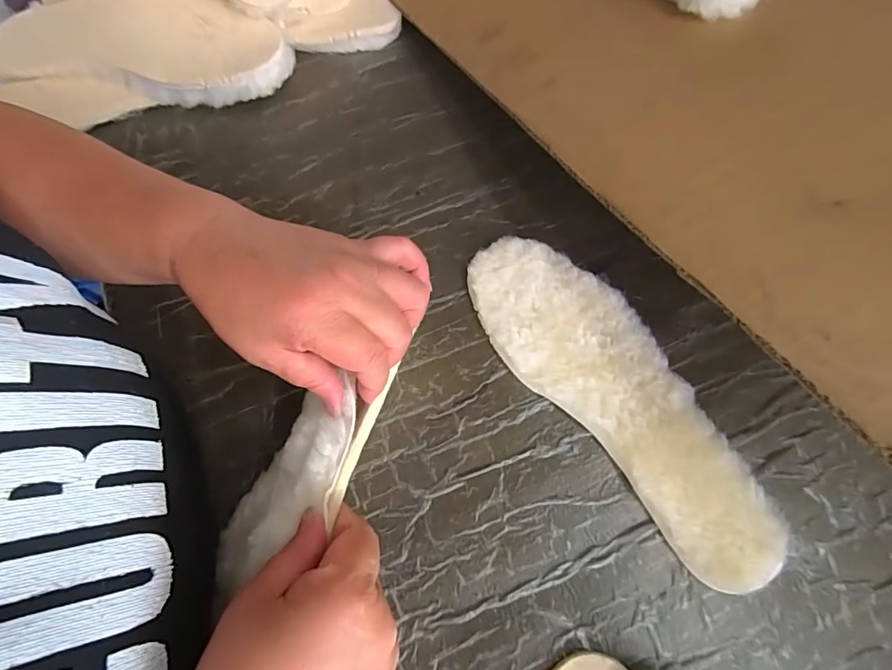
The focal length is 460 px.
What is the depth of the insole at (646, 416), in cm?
32.4
